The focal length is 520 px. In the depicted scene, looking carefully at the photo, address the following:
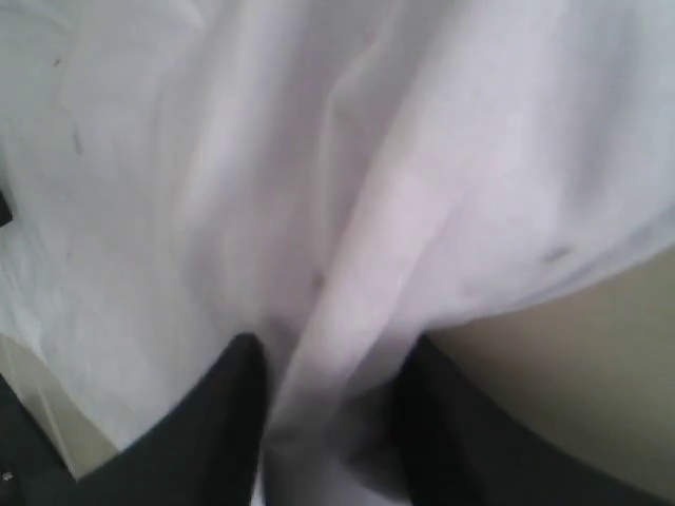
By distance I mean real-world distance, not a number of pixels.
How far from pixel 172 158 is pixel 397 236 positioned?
87 millimetres

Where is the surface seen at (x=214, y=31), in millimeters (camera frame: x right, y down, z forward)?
(-30, -49, 128)

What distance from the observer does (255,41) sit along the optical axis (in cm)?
11.6

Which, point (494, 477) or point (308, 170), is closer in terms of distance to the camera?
point (494, 477)

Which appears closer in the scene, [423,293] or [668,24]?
[668,24]

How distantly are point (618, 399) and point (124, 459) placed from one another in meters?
0.08

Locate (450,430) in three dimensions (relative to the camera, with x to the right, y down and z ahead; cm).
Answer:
(1.7, 3.0, 7.9)

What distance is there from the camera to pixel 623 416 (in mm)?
86

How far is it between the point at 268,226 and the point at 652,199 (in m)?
0.08

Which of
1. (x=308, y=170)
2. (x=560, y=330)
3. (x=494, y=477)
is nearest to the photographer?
(x=494, y=477)

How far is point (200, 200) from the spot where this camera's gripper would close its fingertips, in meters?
0.06

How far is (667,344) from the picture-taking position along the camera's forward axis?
0.258 ft

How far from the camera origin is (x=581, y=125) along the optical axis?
7.9 cm

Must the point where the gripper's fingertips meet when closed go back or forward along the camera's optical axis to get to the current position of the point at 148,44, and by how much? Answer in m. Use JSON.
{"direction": "forward", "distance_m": 0.032}

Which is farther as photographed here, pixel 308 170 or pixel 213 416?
pixel 308 170

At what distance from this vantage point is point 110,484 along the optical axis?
64 mm

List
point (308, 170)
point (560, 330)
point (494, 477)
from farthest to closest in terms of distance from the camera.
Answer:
point (308, 170), point (560, 330), point (494, 477)

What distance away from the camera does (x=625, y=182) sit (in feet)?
0.25

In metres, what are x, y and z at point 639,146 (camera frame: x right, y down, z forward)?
(0.043, -0.012, 0.075)

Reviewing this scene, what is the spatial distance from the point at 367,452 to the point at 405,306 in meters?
0.04

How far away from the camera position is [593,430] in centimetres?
9.1

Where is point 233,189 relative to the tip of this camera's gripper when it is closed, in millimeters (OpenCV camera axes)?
(-28, -45, 14)

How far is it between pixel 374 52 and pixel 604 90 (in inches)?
1.56

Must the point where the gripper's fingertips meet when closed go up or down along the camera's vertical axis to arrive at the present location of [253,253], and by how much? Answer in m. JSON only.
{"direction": "up", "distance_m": 0.028}

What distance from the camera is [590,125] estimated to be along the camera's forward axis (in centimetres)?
7.8

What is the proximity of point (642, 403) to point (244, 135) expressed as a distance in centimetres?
9.8

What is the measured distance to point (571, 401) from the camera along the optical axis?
0.09m
